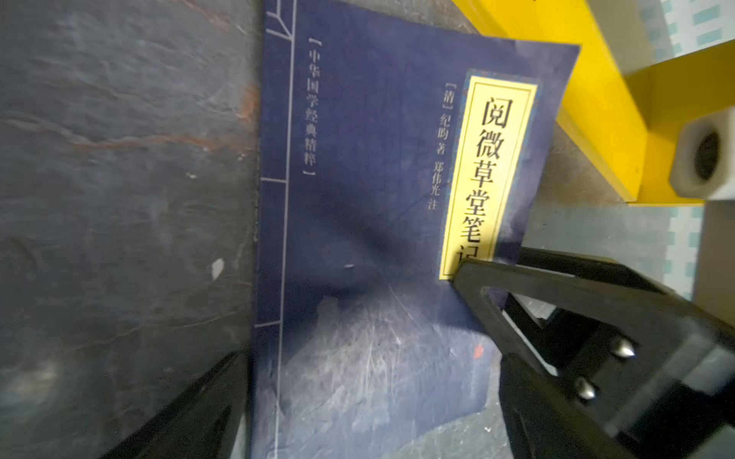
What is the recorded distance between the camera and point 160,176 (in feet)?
0.27

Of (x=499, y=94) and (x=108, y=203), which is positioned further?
(x=499, y=94)

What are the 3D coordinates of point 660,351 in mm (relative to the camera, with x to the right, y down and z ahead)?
(97, 38, 84)

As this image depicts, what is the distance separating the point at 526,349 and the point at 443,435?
0.293ft

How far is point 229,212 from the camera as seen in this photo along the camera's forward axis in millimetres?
95

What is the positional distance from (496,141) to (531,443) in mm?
112

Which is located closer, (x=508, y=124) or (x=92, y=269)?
(x=92, y=269)

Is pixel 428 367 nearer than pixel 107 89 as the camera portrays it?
No

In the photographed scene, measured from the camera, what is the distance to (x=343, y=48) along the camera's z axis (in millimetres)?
100

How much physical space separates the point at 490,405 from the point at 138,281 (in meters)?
0.23

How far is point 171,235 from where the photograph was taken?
0.09m

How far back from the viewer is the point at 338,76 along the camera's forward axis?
0.332 ft

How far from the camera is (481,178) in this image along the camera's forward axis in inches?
5.06

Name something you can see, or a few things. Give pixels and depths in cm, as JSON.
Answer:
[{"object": "navy floor book", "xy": [358, 238], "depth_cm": 11.5}]

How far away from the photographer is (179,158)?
0.09 meters

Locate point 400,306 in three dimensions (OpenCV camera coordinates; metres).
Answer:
(0.017, 0.036, 0.130)

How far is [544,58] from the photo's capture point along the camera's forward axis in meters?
0.12

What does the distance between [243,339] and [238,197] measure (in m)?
0.05
